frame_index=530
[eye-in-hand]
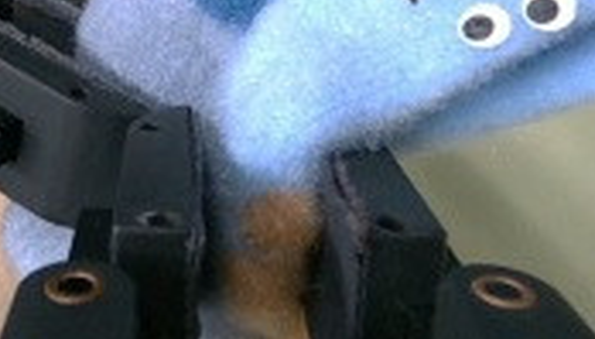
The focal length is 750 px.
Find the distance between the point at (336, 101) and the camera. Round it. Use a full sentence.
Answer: The point at (336, 101) has a depth from the camera of 9 centimetres.
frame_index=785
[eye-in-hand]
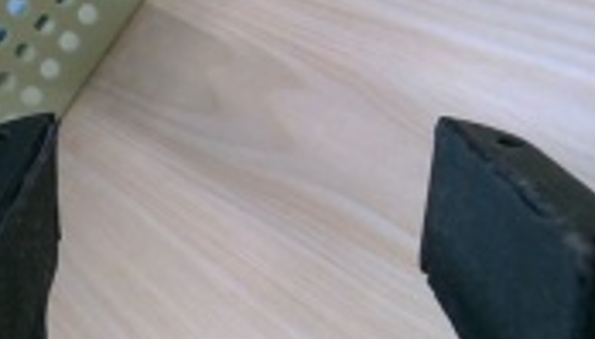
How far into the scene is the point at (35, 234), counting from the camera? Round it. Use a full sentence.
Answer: In this image, the depth of the point at (35, 234) is roughly 9 centimetres.
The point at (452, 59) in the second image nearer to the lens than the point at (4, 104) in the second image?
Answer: Yes
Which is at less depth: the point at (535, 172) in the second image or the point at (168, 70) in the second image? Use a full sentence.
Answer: Of the two, the point at (535, 172) in the second image and the point at (168, 70) in the second image, the one nearest the camera is the point at (535, 172) in the second image.
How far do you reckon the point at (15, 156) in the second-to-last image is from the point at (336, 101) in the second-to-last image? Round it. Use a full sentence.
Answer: From the point at (15, 156) in the second-to-last image to the point at (336, 101) in the second-to-last image it is 6 centimetres.
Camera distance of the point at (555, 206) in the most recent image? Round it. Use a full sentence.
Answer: From the lens, the point at (555, 206) in the most recent image is about 7 centimetres away.
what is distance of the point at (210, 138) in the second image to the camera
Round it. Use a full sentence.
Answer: In camera coordinates, the point at (210, 138) in the second image has a depth of 28 centimetres.
